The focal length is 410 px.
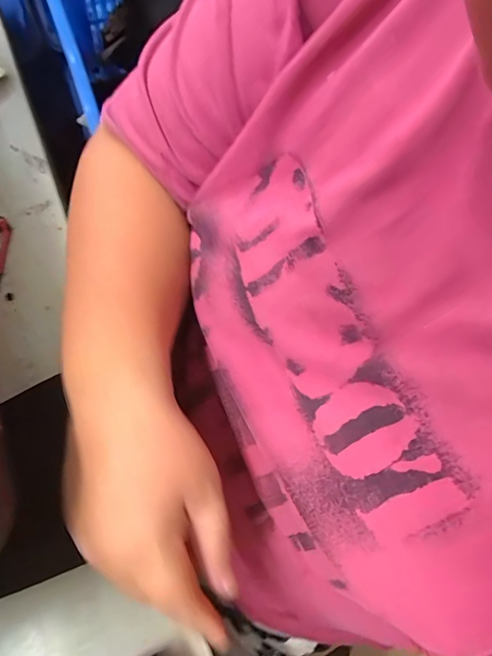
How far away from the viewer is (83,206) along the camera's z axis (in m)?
0.28

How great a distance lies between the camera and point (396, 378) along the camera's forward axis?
0.621 feet

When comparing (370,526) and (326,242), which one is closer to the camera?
(370,526)

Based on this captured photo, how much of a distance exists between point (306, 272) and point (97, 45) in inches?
29.15

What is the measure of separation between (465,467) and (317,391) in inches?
2.86

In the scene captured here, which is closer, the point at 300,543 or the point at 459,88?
the point at 459,88

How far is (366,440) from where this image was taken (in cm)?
19.3

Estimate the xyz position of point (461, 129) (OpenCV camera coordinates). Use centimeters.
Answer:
(7.7, -6.9, 17.5)

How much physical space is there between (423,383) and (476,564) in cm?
7.4

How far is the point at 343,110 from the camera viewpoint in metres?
0.20

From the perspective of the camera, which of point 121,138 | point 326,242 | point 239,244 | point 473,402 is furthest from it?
point 121,138

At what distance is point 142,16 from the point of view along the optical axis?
0.66 meters

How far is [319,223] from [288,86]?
2.42 inches

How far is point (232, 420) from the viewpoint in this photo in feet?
0.85

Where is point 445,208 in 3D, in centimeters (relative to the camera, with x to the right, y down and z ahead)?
(7.7, -4.4, 18.4)

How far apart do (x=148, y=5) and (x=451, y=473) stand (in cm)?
72.8

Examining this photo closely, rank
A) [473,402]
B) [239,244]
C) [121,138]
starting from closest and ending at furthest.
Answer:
[473,402]
[239,244]
[121,138]

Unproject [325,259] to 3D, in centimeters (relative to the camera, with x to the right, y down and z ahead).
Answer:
(3.6, -2.9, 20.7)

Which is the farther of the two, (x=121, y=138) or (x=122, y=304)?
(x=121, y=138)

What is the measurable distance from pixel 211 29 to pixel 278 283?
125 mm

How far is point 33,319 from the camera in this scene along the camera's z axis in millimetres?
366

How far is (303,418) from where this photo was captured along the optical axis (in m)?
0.21

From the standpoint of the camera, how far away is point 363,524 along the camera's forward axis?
18.6 cm
